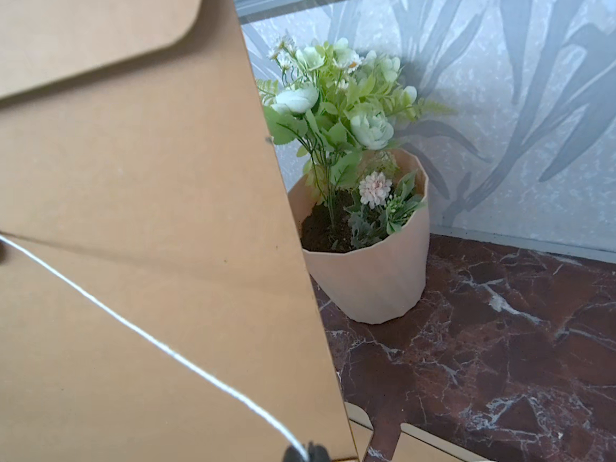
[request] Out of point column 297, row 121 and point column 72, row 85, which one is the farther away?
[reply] point column 297, row 121
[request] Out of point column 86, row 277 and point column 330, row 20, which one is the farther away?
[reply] point column 330, row 20
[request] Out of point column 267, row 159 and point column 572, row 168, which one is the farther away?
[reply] point column 572, row 168
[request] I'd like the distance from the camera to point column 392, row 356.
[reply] about 506 millimeters
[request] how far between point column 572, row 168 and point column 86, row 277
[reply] about 558 millimeters
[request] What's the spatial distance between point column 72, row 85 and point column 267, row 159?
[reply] about 60 millimeters
